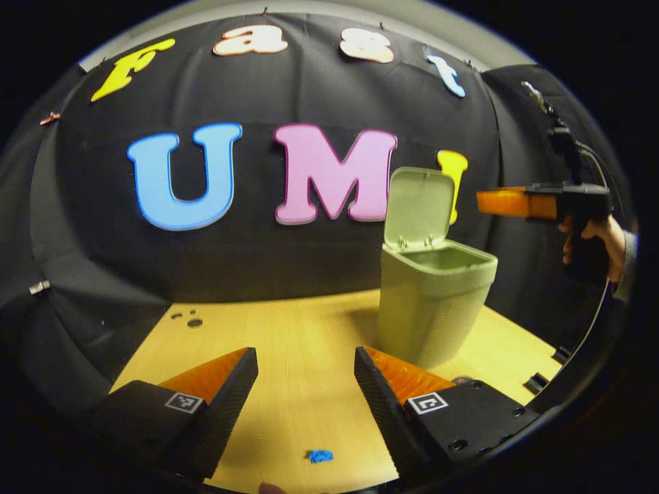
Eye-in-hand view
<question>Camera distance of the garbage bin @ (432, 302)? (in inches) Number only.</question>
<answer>12.7</answer>
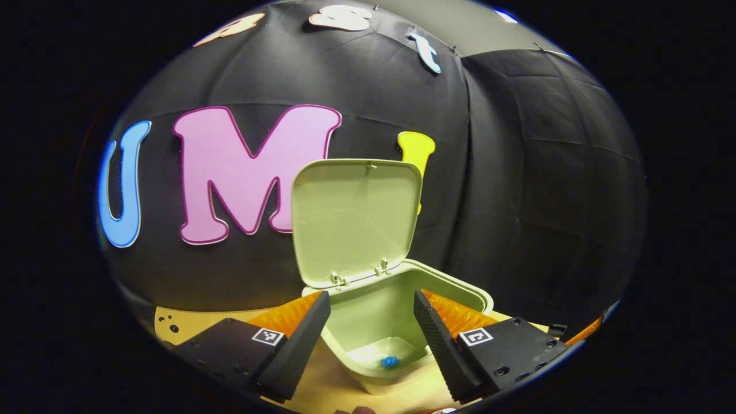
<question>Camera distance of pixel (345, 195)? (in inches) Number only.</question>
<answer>8.3</answer>
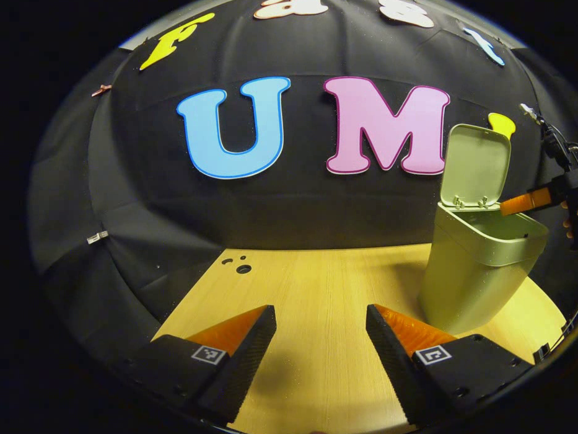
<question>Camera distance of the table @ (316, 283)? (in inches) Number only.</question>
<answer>20.6</answer>
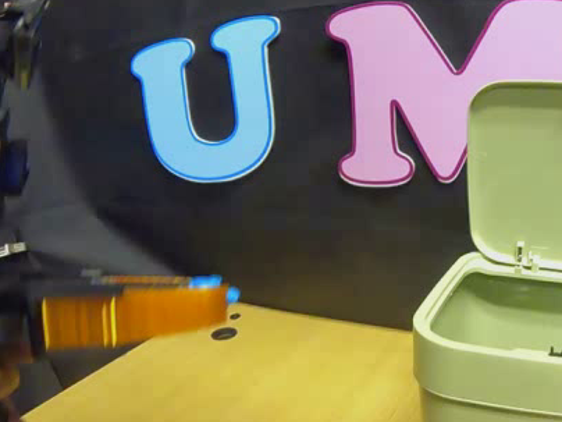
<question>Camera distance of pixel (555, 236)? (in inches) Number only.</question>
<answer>13.7</answer>
